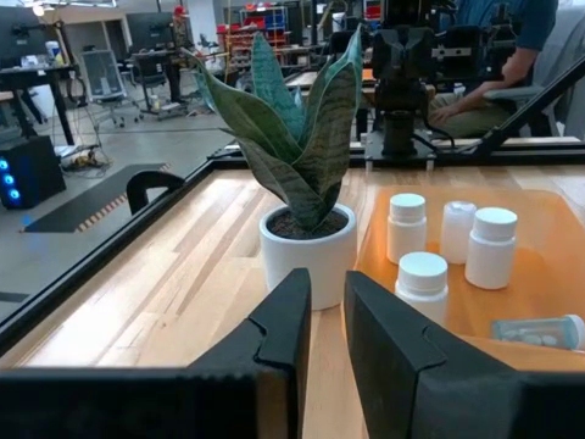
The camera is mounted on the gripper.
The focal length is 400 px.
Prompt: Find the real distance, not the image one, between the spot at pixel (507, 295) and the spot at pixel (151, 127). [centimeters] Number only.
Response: 454.2

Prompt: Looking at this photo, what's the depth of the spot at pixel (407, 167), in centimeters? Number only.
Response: 69.4

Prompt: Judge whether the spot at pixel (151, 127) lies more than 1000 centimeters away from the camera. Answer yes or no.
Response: no

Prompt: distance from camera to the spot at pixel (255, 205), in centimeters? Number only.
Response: 59.7

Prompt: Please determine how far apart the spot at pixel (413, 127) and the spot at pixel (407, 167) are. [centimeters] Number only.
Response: 7.3

